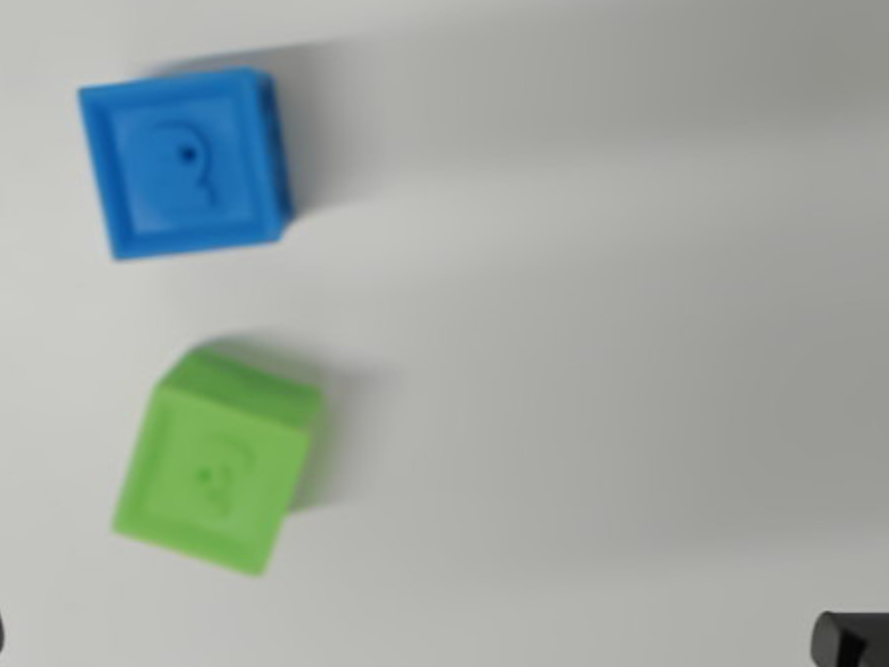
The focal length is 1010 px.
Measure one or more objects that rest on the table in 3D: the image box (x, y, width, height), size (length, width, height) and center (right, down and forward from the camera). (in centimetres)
1. green cube block: [114, 351, 208, 222]; [5.8, 5.4, 5.2]; [-7.8, 4.3, 36.3] cm

